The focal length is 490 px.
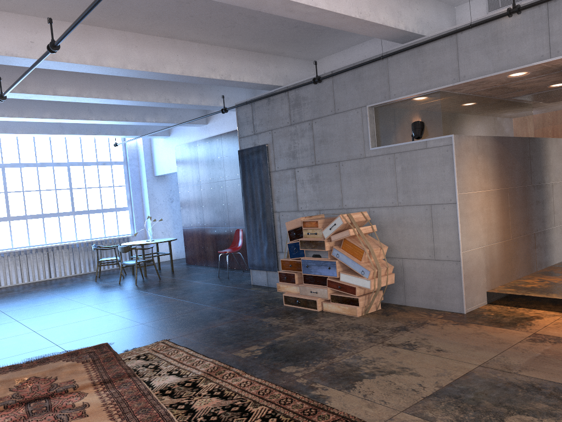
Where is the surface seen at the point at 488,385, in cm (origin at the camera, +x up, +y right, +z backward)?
(-127, 144, -376)

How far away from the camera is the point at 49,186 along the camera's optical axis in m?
12.7

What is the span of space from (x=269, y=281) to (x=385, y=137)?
3.49m

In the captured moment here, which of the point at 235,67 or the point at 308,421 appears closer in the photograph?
the point at 308,421

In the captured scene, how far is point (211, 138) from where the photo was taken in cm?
1156

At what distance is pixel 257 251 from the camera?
8.83 m

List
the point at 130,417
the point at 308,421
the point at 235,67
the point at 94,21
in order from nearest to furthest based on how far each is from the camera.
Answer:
1. the point at 308,421
2. the point at 130,417
3. the point at 94,21
4. the point at 235,67

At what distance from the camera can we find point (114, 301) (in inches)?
337

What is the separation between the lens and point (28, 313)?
26.9 feet

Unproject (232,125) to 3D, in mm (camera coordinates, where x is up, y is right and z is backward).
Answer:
(2152, -1556, -10900)

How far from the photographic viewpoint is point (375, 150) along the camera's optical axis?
6.61 metres

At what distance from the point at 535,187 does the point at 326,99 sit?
3376 millimetres

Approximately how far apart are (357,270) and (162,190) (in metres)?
9.60

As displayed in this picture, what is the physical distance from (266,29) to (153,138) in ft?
26.0

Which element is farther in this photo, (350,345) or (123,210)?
(123,210)

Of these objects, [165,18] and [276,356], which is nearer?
[276,356]

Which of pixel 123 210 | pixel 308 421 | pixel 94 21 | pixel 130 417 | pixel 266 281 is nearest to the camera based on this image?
pixel 308 421

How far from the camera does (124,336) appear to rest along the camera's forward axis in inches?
243

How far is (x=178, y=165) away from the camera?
12.9 m

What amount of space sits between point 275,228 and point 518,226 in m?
3.86

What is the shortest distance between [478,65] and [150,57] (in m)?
4.30

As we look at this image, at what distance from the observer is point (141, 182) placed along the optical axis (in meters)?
14.2

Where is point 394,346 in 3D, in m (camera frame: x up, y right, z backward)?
(-1.25, 0.93, -4.86)
